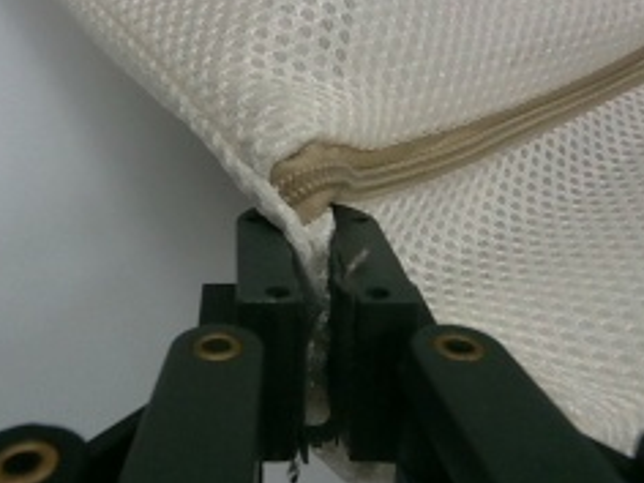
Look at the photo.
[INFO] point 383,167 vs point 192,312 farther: point 192,312
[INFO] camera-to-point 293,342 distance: 8.1 cm
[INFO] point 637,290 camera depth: 14.3 cm
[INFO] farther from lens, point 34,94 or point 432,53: point 34,94
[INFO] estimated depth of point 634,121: 19.6 cm
